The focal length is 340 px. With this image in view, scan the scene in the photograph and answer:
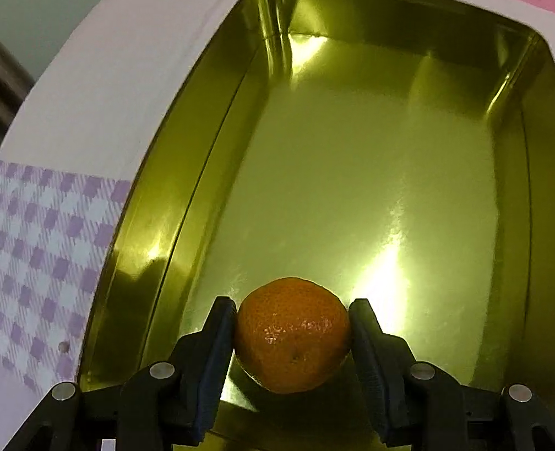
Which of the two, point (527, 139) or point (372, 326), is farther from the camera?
point (527, 139)

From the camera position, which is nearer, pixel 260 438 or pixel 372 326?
pixel 372 326

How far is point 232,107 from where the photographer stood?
0.565 feet

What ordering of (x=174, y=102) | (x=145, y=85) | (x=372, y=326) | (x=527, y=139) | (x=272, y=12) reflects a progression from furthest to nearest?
1. (x=145, y=85)
2. (x=272, y=12)
3. (x=527, y=139)
4. (x=174, y=102)
5. (x=372, y=326)

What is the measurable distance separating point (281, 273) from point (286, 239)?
0.64 inches

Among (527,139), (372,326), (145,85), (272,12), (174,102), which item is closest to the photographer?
(372,326)

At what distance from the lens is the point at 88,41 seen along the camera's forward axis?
0.798ft

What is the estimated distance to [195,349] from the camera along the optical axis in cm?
8.7

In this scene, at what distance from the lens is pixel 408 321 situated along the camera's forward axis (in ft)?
0.45

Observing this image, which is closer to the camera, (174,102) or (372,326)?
(372,326)

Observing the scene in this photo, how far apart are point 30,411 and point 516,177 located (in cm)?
31.7

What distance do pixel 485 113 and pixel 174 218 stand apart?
18.0 cm

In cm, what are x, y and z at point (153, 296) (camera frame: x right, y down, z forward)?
(-5.3, 3.1, 13.7)

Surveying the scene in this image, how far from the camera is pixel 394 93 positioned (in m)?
0.18

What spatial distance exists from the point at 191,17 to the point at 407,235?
22.7 centimetres

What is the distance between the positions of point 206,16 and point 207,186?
0.16m

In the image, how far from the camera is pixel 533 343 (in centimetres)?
11.6

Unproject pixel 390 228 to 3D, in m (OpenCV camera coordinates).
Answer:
(0.052, 0.001, 0.152)

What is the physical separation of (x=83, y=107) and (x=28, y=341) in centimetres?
16.6

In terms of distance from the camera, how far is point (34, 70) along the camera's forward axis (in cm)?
72.1

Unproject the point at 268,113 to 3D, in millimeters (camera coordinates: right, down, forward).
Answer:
(-5, -62, 182)

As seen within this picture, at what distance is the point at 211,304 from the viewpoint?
0.497 ft

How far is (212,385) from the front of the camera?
8.0cm
